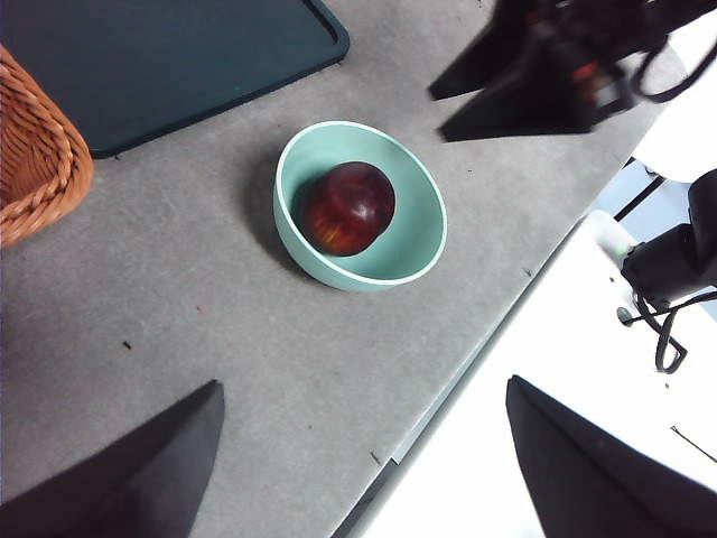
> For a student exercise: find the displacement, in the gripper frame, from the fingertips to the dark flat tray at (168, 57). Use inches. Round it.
left: 6 inches, then up: 3 inches, then forward: 12 inches
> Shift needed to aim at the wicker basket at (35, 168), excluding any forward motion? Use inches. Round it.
left: 7 inches, then up: 1 inch
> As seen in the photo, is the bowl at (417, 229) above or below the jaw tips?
above
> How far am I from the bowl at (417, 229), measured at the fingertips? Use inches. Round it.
approximately 10 inches
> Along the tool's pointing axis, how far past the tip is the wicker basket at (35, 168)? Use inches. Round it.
approximately 6 inches
